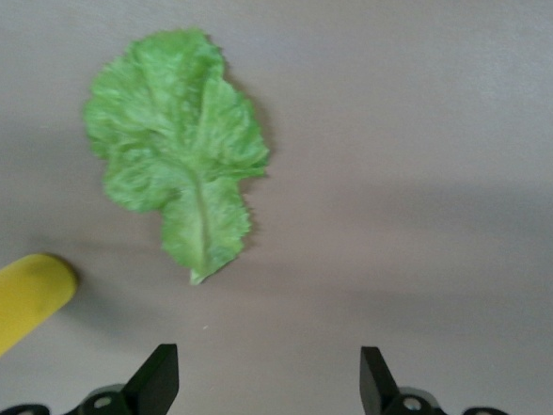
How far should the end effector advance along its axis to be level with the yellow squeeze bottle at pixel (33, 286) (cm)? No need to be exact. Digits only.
9
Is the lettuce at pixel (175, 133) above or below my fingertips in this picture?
above
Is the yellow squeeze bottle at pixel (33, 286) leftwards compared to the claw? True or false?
true
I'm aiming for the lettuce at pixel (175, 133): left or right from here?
left
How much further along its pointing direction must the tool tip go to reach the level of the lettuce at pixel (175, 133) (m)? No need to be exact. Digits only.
0.09
